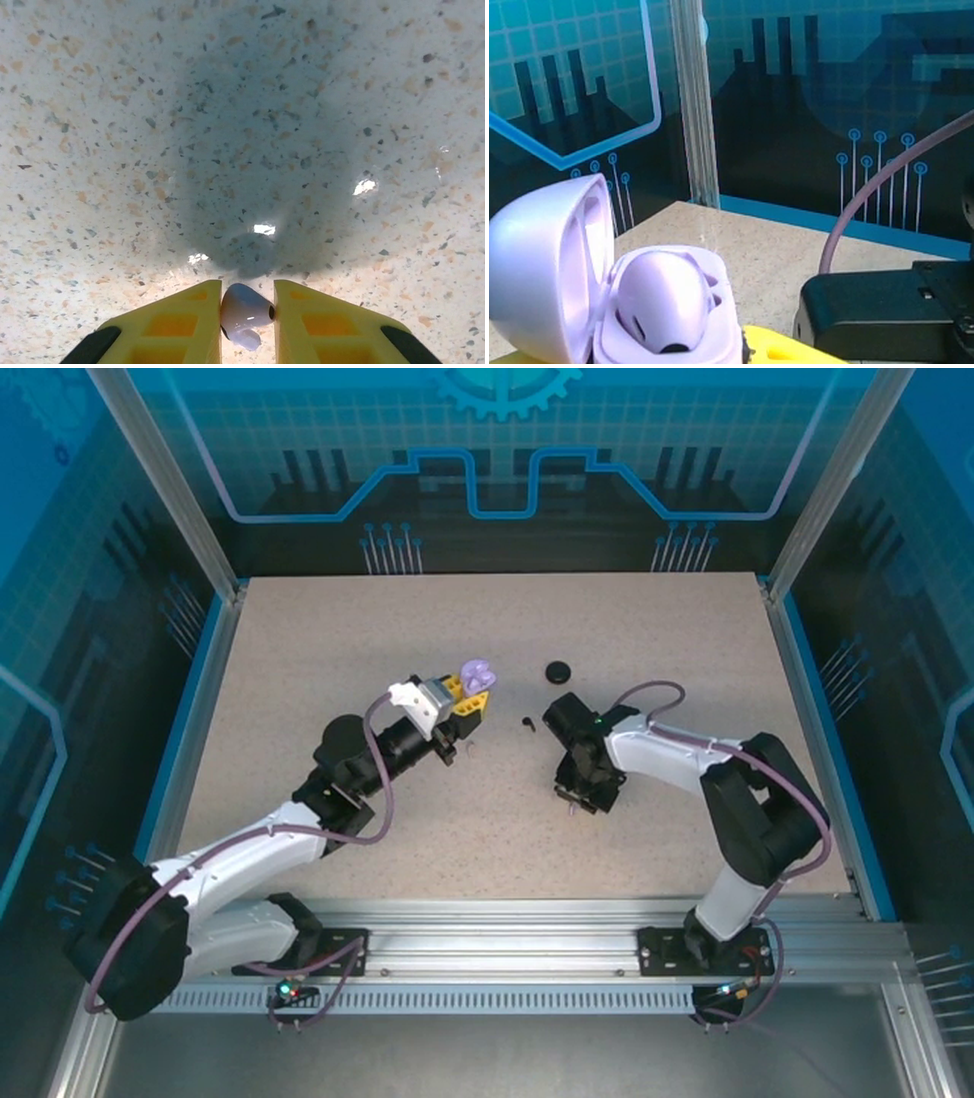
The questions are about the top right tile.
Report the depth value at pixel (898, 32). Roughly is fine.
68 centimetres.
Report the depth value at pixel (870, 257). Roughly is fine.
70 centimetres.
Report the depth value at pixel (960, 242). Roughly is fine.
73 centimetres.
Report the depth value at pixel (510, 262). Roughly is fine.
6 centimetres.
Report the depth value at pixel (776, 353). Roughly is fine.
8 centimetres.
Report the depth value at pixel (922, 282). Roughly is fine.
22 centimetres.
